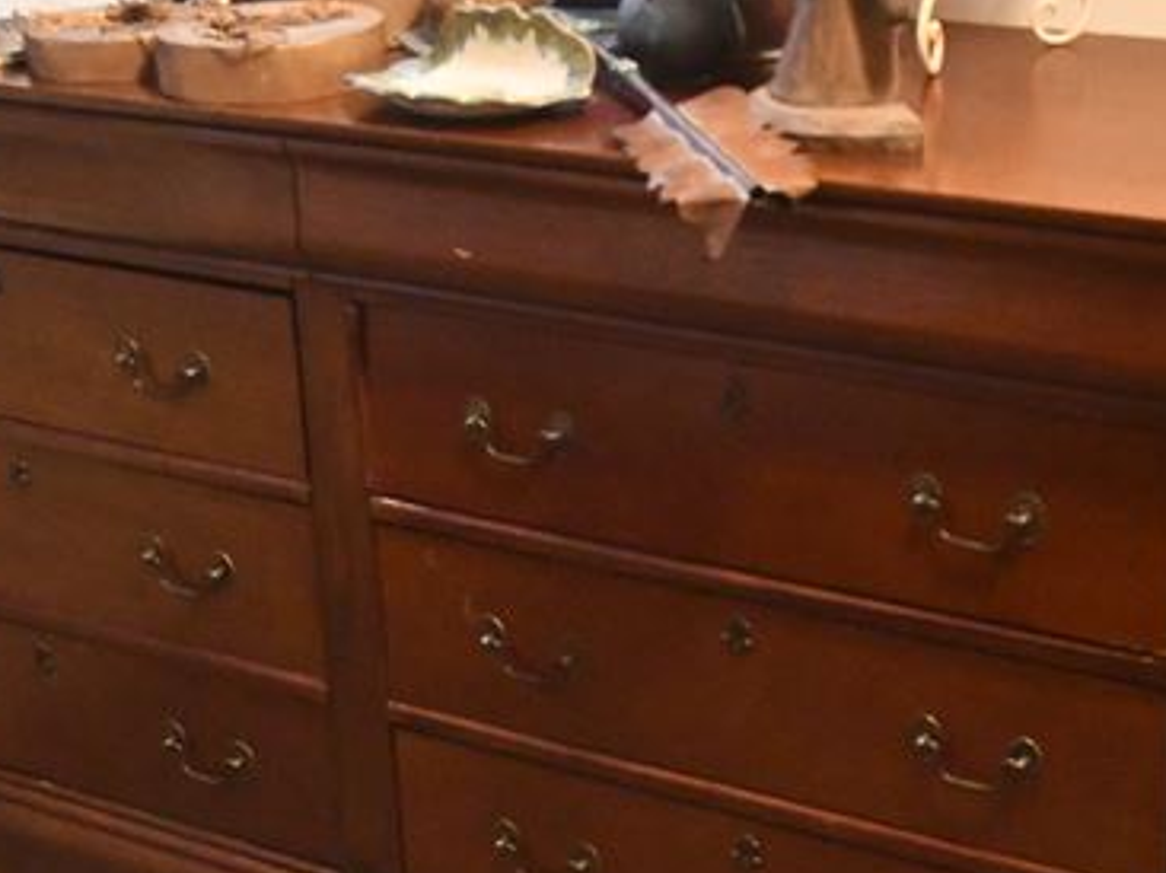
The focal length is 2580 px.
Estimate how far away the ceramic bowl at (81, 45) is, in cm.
219.1
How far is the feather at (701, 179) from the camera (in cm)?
182.2
